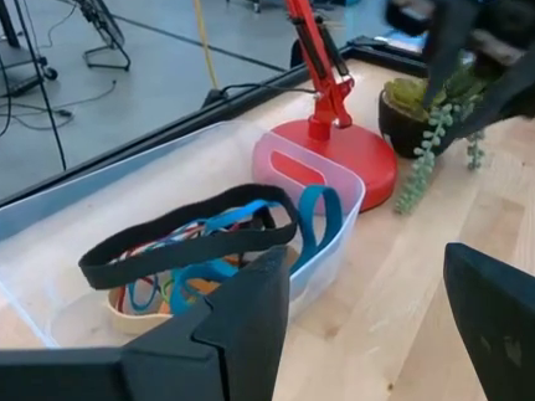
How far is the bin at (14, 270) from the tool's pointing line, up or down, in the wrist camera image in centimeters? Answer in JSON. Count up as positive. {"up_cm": -9.8}
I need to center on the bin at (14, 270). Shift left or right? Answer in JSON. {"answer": "left"}
